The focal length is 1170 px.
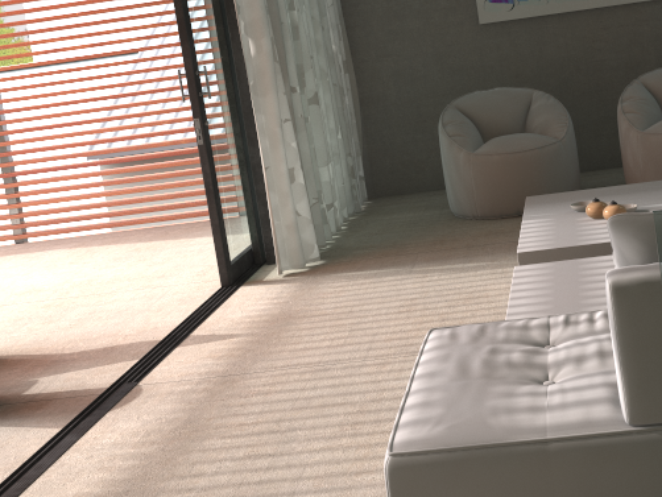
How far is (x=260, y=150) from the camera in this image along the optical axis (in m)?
6.75

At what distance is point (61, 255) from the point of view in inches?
354

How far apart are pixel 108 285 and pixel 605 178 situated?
355cm

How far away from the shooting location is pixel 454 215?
789cm

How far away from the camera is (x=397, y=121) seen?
29.5 feet

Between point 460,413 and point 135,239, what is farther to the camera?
point 135,239

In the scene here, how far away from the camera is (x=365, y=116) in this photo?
9016 millimetres

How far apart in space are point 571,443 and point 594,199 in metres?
3.17

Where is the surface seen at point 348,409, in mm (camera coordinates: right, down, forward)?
(71, 595, 4440)

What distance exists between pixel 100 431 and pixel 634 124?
4.16 meters

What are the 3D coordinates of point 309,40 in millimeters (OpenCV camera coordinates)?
(-147, -1384, 7715)

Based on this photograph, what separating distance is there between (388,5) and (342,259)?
101 inches

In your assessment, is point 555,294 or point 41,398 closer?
point 555,294

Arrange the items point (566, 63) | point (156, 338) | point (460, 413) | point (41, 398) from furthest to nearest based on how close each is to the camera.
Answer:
1. point (566, 63)
2. point (156, 338)
3. point (41, 398)
4. point (460, 413)

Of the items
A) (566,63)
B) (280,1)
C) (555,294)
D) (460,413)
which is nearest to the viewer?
(460,413)

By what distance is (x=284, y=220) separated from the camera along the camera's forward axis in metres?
6.89

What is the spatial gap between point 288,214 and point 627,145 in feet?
7.45

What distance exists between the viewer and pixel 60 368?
5803 millimetres

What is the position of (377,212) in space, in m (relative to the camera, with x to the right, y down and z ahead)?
(0.34, -0.26, 8.47)

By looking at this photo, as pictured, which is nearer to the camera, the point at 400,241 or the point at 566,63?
the point at 400,241

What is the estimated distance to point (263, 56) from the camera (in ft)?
22.0

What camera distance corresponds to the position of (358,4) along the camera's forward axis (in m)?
8.83

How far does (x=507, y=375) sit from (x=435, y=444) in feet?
1.45
